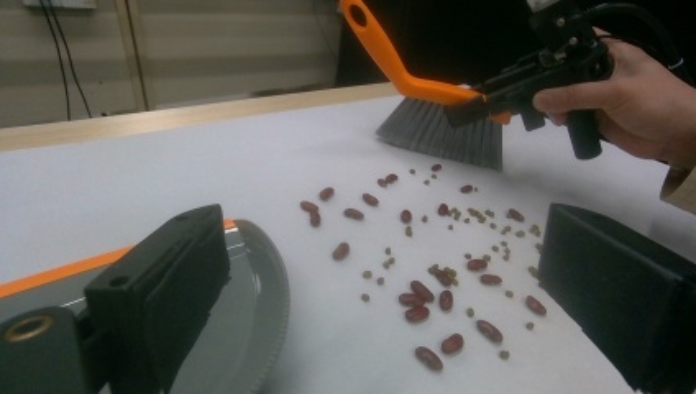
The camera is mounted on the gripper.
[INFO] closer to viewer the pan at x=253, y=327 vs point x=632, y=128: pan at x=253, y=327
[INFO] closer to viewer point x=201, y=86 vs point x=678, y=332: point x=678, y=332
[INFO] closer to viewer point x=432, y=53 vs point x=473, y=112: point x=473, y=112
[INFO] closer to viewer point x=353, y=250 vs point x=667, y=343: point x=667, y=343
